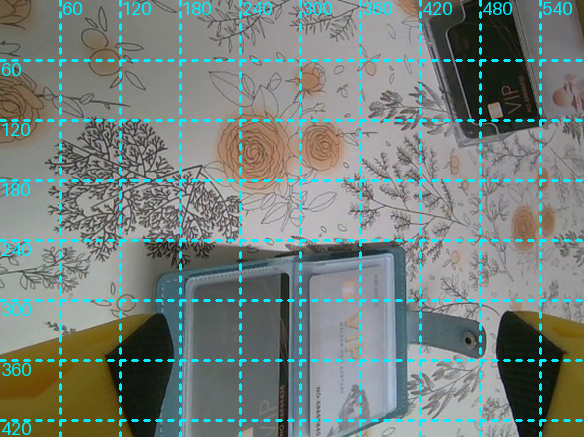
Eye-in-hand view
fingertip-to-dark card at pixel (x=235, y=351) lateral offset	0.043 m to the left.
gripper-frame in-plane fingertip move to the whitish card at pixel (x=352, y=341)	0.013 m to the right, 0.111 m down.
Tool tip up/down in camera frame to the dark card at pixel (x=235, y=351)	Down.
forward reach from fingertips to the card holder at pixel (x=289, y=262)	0.109 m.
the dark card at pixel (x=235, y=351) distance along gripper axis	0.067 m.
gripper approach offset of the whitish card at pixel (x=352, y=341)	0.101 m.
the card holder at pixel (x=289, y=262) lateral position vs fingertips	0.021 m to the left.
